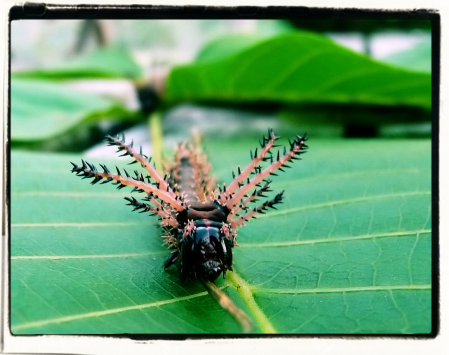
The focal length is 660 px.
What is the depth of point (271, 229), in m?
0.065
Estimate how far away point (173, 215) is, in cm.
5.8
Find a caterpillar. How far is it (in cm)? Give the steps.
Position in the image: (199, 202)
Edge pixels: (72, 172), (280, 202)
Apparent size = √((280 − 72)² + (202 − 172)²) = 210 px
True size ≈ 1.8 cm
Depth = focal length × true size ÷ apparent size = 660 × 1.8 ÷ 210 = 5.7 cm
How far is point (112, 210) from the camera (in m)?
0.070
